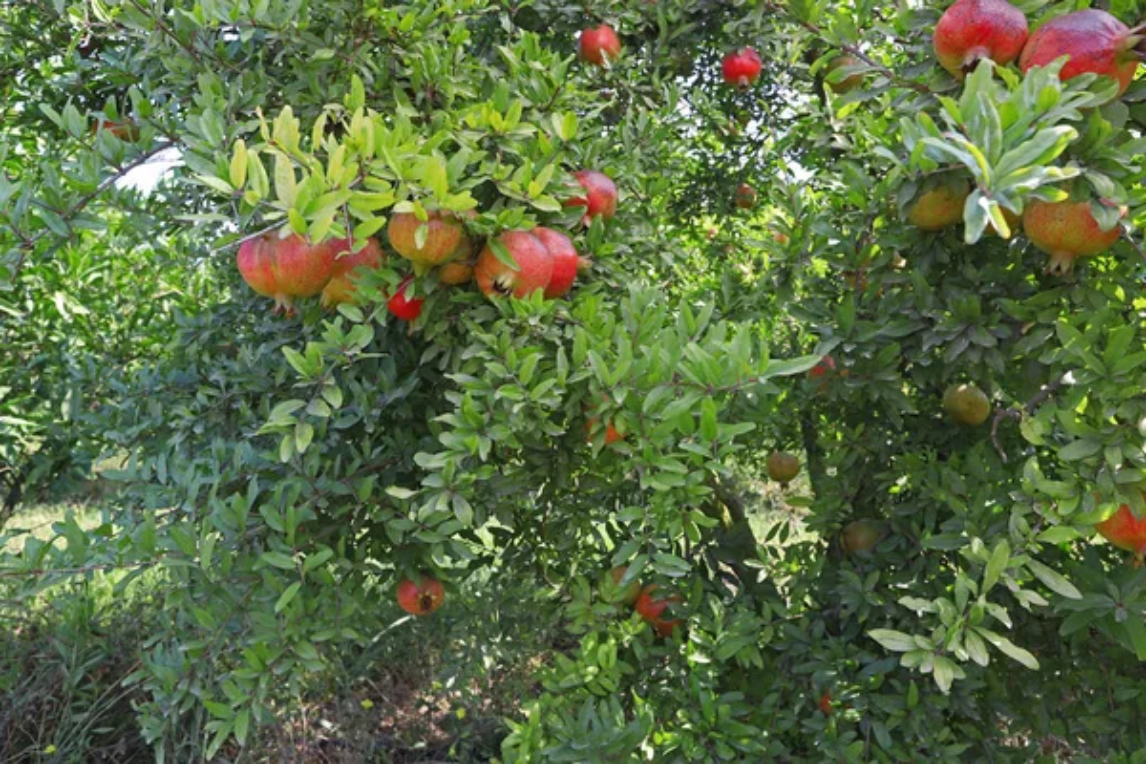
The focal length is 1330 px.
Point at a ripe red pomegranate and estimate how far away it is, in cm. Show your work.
Pixel: (1085, 46)
Edges: (1028, 41), (1137, 52)
Apparent span = √((1137 − 1028)² + (52 − 41)²) = 110 px
Actual span ≈ 9.6 cm
Depth = focal length × actual span ÷ apparent span = 1330 × 9.6 ÷ 110 = 116.1 cm
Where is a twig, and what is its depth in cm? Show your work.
Pixel: (1022, 411)
Edges: (992, 440), (1066, 375)
Apparent span = √((1066 − 992)² + (440 − 375)²) = 98 px
Actual span ≈ 9.9 cm
Depth = focal length × actual span ÷ apparent span = 1330 × 9.9 ÷ 98 = 134.4 cm
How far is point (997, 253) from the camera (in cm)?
149.1
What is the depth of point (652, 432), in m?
1.265
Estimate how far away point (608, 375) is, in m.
1.269
